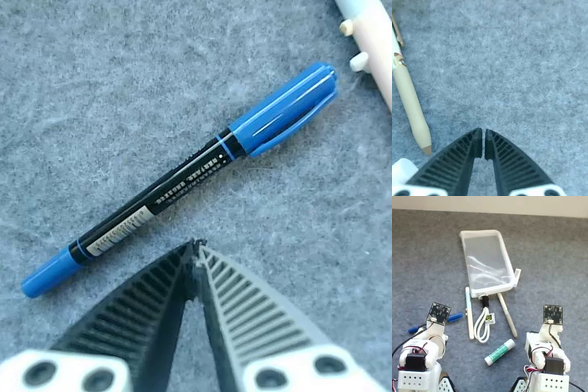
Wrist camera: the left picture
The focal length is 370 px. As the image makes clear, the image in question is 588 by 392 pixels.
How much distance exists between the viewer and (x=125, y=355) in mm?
82

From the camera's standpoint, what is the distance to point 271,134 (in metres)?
0.128

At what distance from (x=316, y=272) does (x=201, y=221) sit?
0.045 metres

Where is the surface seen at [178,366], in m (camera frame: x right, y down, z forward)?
(-0.006, 0.063, 0.137)

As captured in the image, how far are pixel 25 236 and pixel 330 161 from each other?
0.124 meters

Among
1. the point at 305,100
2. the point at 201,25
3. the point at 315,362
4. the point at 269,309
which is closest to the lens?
the point at 315,362

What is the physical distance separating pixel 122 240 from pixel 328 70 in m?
0.097

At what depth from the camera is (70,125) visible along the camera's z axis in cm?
15.4

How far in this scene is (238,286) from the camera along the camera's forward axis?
106mm

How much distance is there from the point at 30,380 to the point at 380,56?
13.9 cm

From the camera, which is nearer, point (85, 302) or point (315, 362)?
point (315, 362)

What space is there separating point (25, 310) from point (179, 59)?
0.118m

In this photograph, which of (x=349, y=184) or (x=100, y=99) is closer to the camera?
(x=349, y=184)

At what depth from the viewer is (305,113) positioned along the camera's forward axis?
0.127m

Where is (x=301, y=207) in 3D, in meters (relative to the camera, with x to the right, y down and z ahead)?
(0.038, 0.004, 0.133)

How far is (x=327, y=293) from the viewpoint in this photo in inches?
5.06

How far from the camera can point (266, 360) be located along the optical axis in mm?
74

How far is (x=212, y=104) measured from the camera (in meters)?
0.143

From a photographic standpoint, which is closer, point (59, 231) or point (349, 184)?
point (349, 184)

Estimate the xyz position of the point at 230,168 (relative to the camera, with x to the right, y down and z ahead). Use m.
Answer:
(0.013, -0.011, 0.140)

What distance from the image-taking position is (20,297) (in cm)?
15.2

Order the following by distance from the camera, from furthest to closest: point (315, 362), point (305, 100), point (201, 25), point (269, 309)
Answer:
1. point (201, 25)
2. point (305, 100)
3. point (269, 309)
4. point (315, 362)

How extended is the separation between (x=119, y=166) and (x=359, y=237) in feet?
0.307
